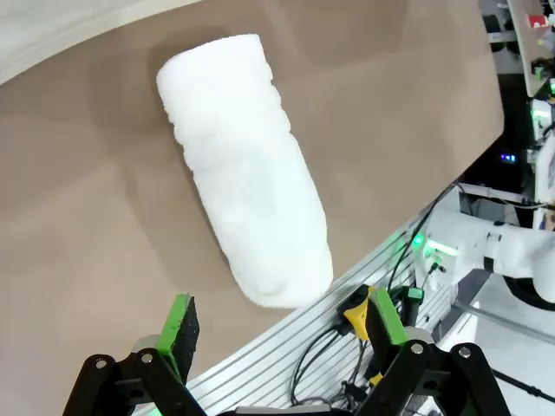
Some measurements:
Of the spot at pixel <95, 26> and the spot at pixel <149, 234>, the one farther from the camera is the spot at pixel <149, 234>.
The spot at pixel <345, 169> is at a depth of 0.340 m.
Out of the spot at pixel <303, 70> and the spot at pixel <301, 355>, closest to the camera is the spot at pixel <303, 70>.
The vector from the spot at pixel <274, 139> to the spot at pixel <149, 234> has a length of 0.128 m.
The estimated depth of the spot at pixel <274, 139> from the camera is 0.208 m.
The picture puts the spot at pixel <517, 57> at a depth of 1.147 m.
